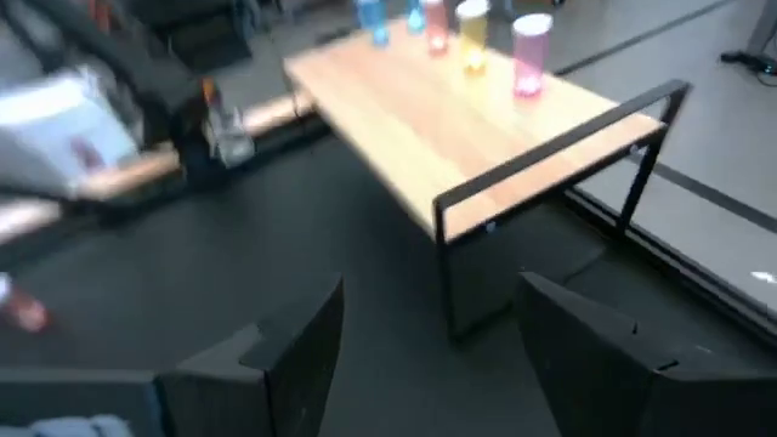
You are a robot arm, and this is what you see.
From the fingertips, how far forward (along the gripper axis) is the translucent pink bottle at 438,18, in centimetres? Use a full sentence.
Only counting the approach direction, the translucent pink bottle at 438,18 is forward of the fingertip plane by 38.9cm.
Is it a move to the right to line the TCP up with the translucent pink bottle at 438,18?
yep
